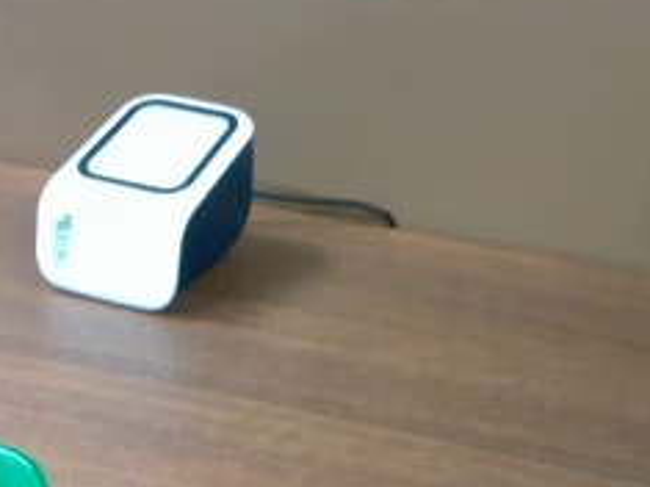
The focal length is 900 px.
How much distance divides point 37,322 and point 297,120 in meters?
0.225

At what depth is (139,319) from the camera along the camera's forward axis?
0.513 meters

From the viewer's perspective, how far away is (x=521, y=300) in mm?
549

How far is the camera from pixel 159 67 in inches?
25.62

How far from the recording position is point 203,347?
1.600 ft

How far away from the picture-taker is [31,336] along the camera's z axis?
1.622 ft

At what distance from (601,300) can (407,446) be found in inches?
8.05

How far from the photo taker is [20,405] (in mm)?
438

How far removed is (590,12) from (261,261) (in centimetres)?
26.0

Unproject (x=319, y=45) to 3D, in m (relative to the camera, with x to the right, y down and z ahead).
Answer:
(-0.001, -0.132, 0.610)

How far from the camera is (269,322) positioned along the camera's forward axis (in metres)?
0.514

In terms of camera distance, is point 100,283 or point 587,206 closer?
point 100,283

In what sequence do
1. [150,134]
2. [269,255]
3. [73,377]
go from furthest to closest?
[269,255]
[150,134]
[73,377]

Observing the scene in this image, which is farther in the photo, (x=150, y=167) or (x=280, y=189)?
(x=280, y=189)

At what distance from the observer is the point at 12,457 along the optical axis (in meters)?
0.267

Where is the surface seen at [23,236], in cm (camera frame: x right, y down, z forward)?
(-18.6, -0.4, 60.2)

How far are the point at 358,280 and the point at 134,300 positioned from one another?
0.133m

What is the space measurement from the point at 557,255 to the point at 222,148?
0.239 metres

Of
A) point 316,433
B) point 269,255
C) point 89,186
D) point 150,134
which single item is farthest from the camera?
point 269,255

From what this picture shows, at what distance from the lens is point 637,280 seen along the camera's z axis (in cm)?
58.0

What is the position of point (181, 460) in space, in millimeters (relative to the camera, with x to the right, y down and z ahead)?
(-60, 94, 403)

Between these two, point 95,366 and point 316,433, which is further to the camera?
point 95,366

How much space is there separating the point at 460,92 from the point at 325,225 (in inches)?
5.21
